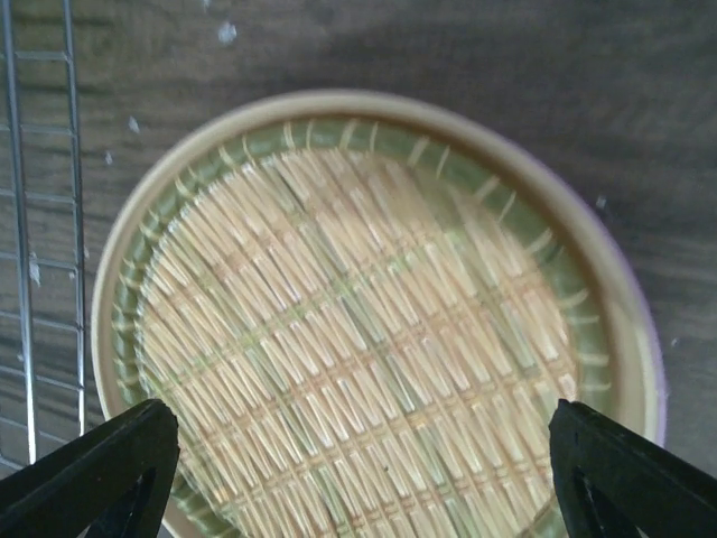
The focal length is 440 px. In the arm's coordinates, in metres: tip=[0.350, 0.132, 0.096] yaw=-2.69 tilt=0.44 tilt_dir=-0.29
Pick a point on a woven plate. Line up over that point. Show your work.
Woven plate: pixel (362, 297)
Going straight down, the gripper lands at: (419, 346)
Gap right in the image ≈ -0.020 m
Gap up in the image ≈ 0.016 m
Image right, in the arm's axes = (cos(yaw), sin(yaw)) = (cos(-2.69), sin(-2.69)) = (-0.900, -0.436)
Image up, in the arm's axes = (-sin(yaw), cos(yaw)) = (0.436, -0.900)
Move = gap right × image right + gap up × image up = -0.020 × (-0.900, -0.436) + 0.016 × (0.436, -0.900) = (0.025, -0.006) m
Goal = tip + move = (0.350, 0.132) + (0.025, -0.006) = (0.375, 0.126) m
Distance to move = √(0.025² + (-0.006)²) = 0.026 m
Lined up already (within 0.02 m)? 0.026 ≥ 0.02, so no
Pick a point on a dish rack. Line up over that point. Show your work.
Dish rack: pixel (26, 383)
Going straight down, the gripper lands at: (419, 346)
Gap right in the image ≈ -0.247 m
Gap up in the image ≈ -0.060 m
Image right, in the arm's axes = (cos(yaw), sin(yaw)) = (cos(-2.69), sin(-2.69)) = (-0.900, -0.436)
Image up, in the arm's axes = (-sin(yaw), cos(yaw)) = (0.436, -0.900)
Move = gap right × image right + gap up × image up = -0.247 × (-0.900, -0.436) + (-0.060) × (0.436, -0.900) = (0.196, 0.162) m
Goal = tip + move = (0.350, 0.132) + (0.196, 0.162) = (0.546, 0.294) m
Distance to move = √(0.196² + 0.162²) = 0.254 m
Lined up already (within 0.02 m)? 0.254 ≥ 0.02, so no
